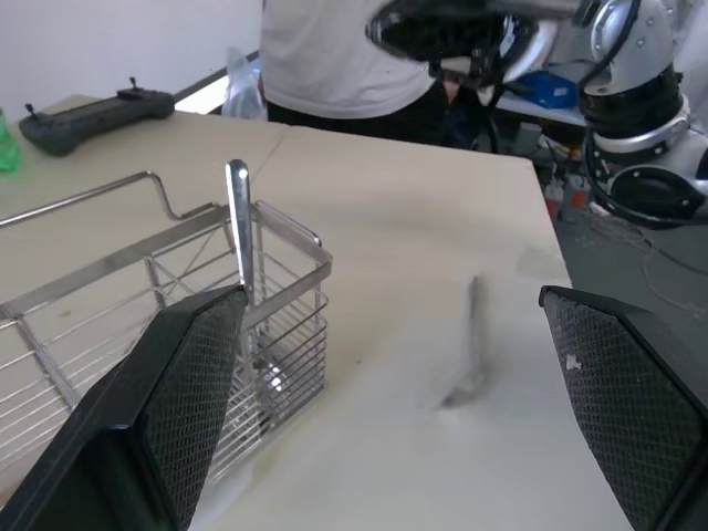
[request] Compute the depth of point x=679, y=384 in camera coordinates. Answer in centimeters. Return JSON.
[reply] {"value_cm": 6.1}
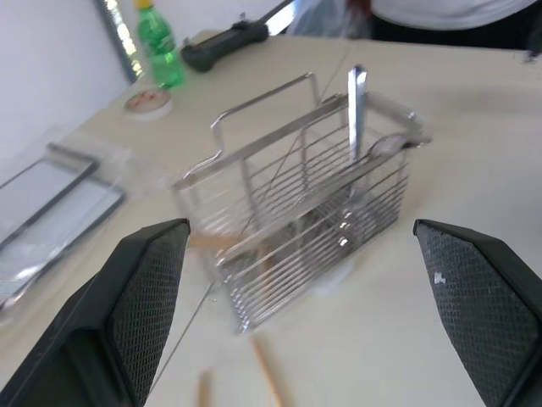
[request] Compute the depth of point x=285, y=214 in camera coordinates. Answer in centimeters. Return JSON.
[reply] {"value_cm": 23.9}
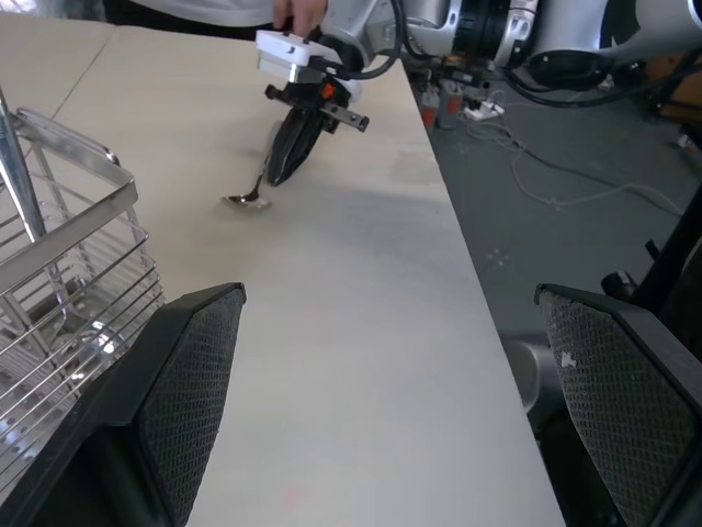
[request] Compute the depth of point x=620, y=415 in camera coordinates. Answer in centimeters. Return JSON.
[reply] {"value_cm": 7.2}
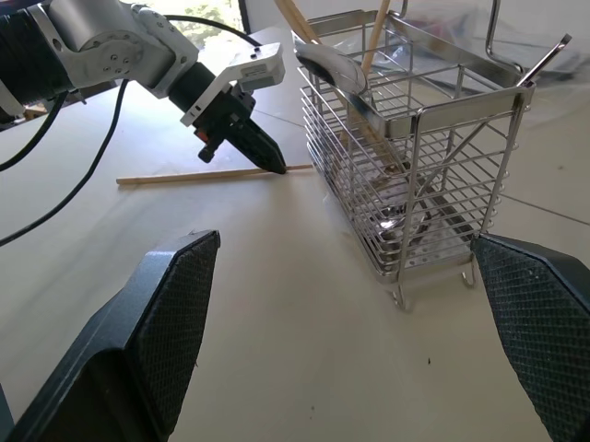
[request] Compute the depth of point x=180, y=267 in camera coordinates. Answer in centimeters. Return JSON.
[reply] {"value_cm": 7.5}
